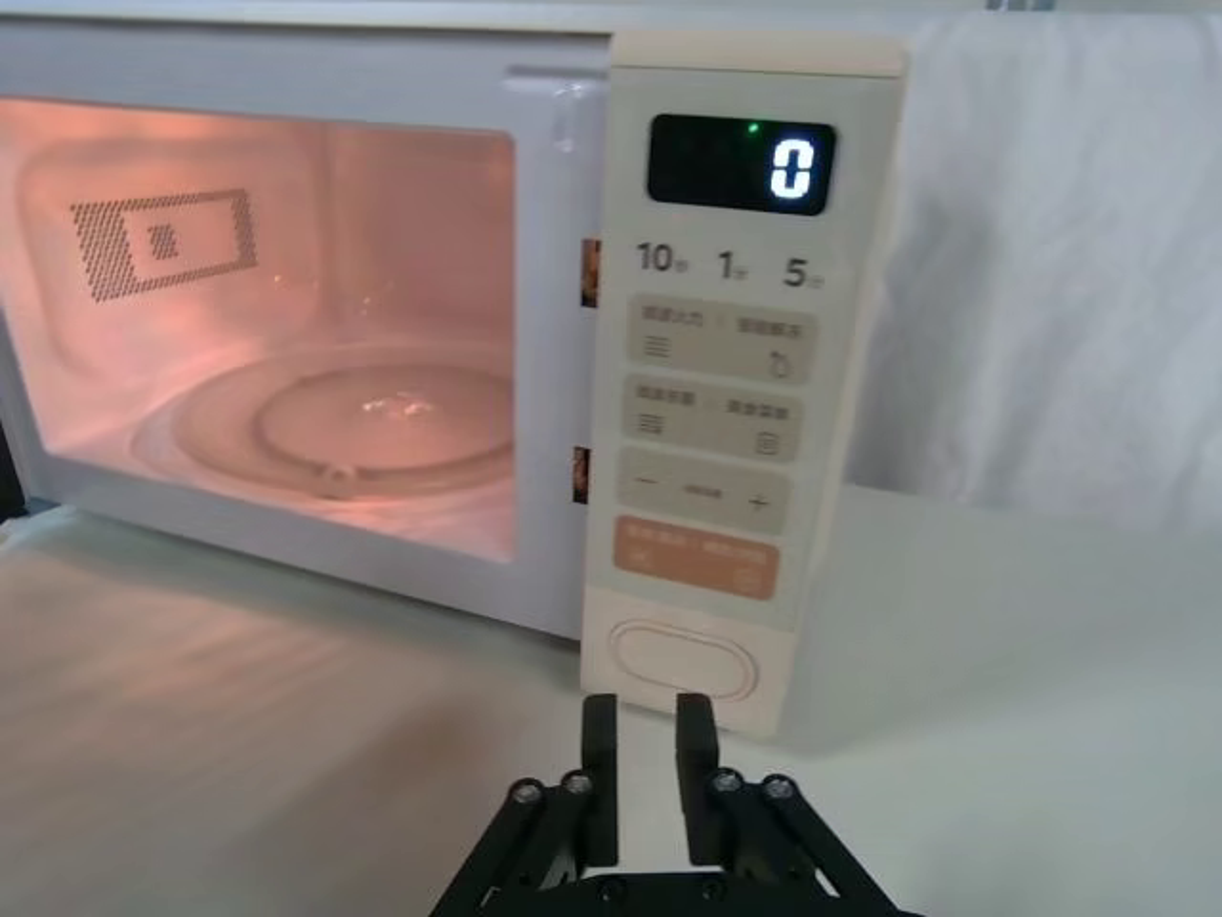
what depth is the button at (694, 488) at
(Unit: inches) 10.1 in
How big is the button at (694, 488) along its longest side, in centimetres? 5.7 cm
